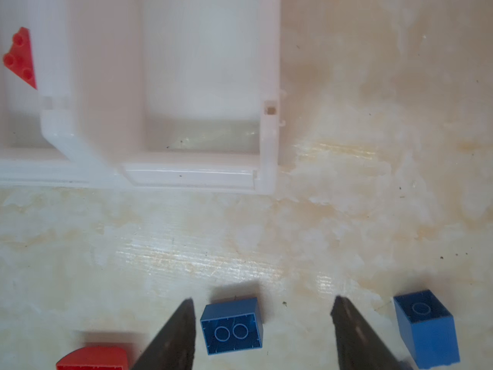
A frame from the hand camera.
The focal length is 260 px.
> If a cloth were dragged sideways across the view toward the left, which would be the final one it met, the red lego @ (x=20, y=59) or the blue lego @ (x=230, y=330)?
The red lego
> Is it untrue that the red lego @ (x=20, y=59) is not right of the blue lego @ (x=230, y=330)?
No
